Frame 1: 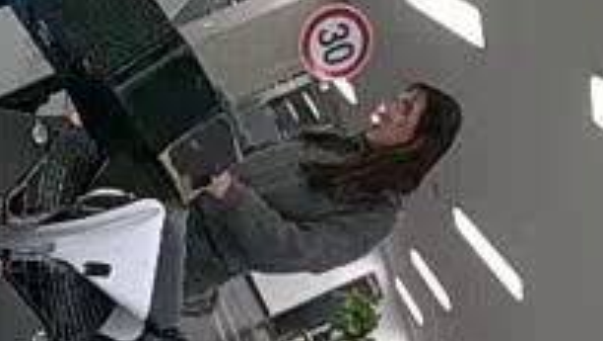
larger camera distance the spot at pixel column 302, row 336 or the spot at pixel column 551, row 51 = the spot at pixel column 302, row 336
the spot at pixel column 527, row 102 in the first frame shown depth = 376 cm
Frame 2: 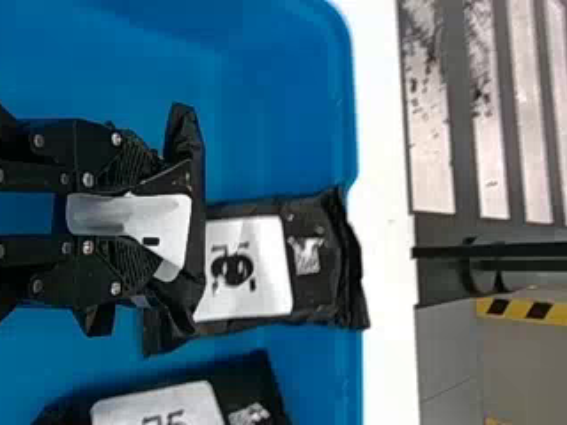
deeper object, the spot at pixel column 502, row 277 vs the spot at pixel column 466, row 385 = the spot at pixel column 502, row 277
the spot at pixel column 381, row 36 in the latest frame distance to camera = 43 cm
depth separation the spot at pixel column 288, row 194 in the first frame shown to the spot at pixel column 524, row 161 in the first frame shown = 252 cm
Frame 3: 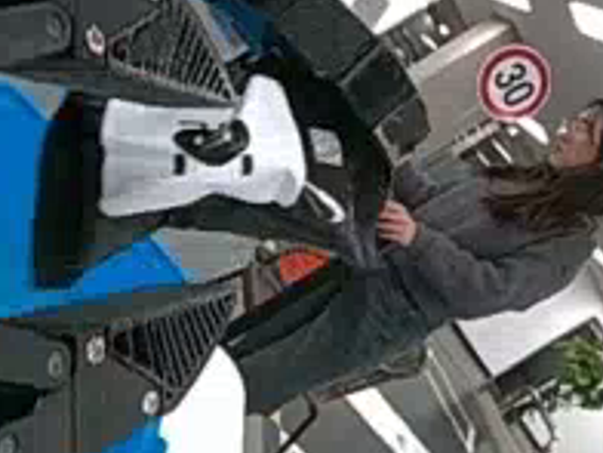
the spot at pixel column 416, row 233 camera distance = 135 cm
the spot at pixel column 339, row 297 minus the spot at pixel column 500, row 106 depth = -232 cm
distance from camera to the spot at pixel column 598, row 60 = 451 cm
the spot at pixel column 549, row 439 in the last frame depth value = 704 cm
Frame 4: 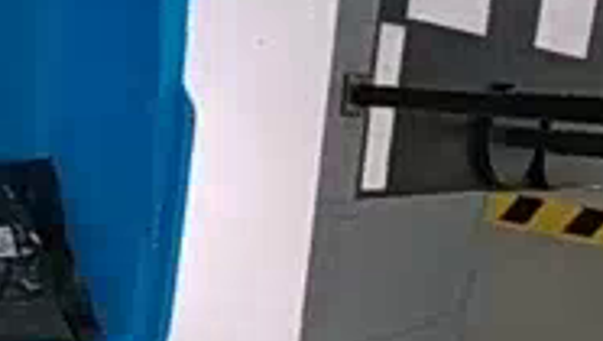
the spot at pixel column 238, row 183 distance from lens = 42 cm
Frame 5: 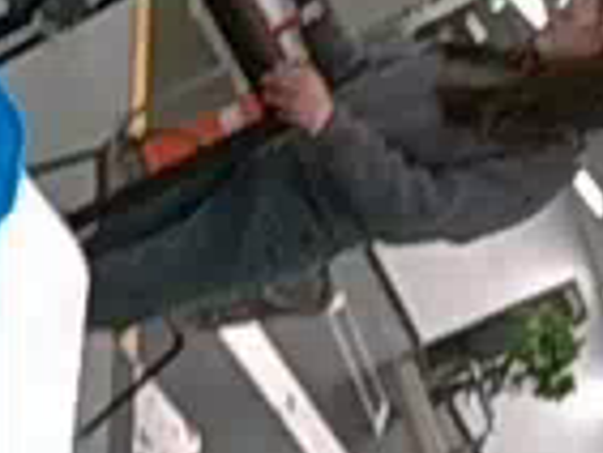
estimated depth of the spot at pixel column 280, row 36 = 140 cm
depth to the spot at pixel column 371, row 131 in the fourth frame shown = 186 cm
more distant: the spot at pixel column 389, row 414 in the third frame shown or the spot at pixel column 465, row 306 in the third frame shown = the spot at pixel column 389, row 414 in the third frame shown
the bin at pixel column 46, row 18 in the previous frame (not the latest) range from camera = 31 cm
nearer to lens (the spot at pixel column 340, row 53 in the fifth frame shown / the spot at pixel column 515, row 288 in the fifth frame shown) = the spot at pixel column 340, row 53 in the fifth frame shown
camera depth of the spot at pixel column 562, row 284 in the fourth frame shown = 224 cm
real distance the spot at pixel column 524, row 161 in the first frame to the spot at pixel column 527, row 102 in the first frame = 45 cm
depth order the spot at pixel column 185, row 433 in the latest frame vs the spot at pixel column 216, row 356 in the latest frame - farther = the spot at pixel column 216, row 356 in the latest frame
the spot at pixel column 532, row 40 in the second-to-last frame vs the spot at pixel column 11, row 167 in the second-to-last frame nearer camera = the spot at pixel column 11, row 167 in the second-to-last frame
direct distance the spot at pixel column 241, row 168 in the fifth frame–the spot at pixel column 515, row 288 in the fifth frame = 653 cm
